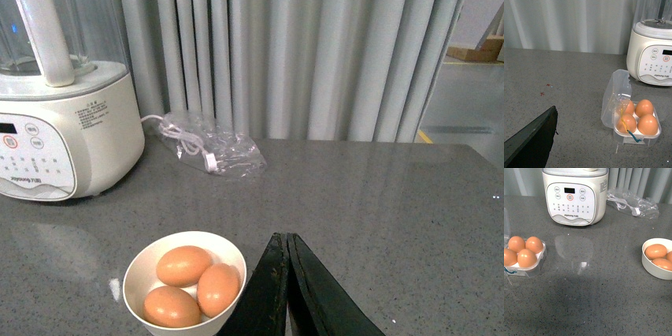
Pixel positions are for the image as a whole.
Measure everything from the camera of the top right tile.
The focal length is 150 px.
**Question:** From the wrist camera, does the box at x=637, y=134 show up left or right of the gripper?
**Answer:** Right.

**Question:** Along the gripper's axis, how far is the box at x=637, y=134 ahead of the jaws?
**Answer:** About 12.8 centimeters.

